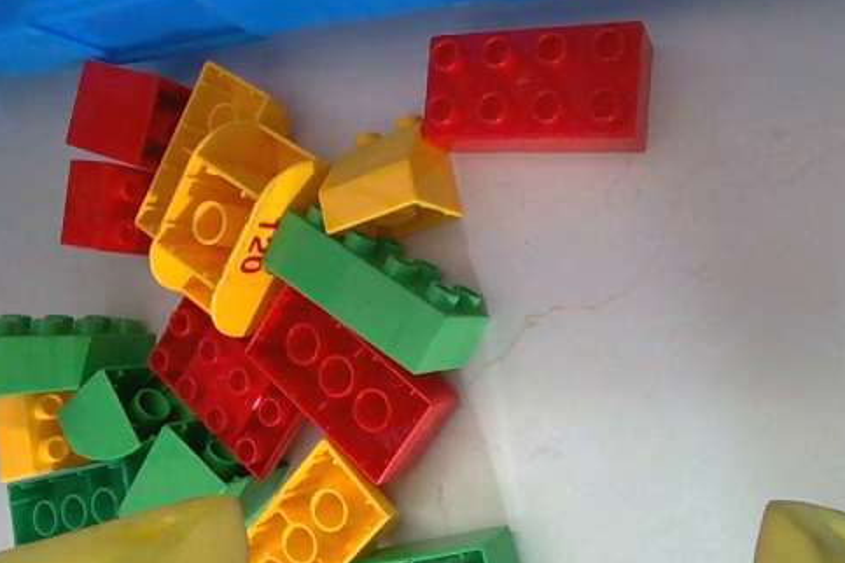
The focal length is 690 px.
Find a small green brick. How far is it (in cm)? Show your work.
Location: (9, 355)
Endpoints: (44, 390), (45, 317)
Size in the image = sqrt((45 - 44)^2 + (390 - 317)^2) = 73 px
True size ≈ 2.5 cm
Distance = focal length * true size / size in the image = 690 * 2.5 / 73 = 23.6 cm
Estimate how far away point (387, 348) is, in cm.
19.2
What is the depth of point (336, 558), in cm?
20.7
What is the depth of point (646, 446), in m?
0.196
